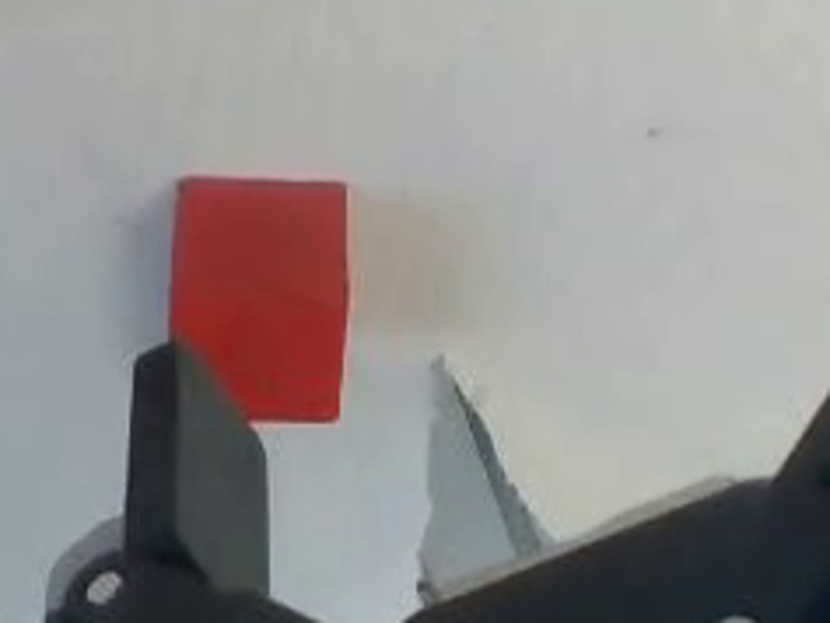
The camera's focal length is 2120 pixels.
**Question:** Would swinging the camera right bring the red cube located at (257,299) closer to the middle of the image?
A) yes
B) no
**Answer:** B

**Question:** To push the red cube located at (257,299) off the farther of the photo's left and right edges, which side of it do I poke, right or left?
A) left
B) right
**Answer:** A

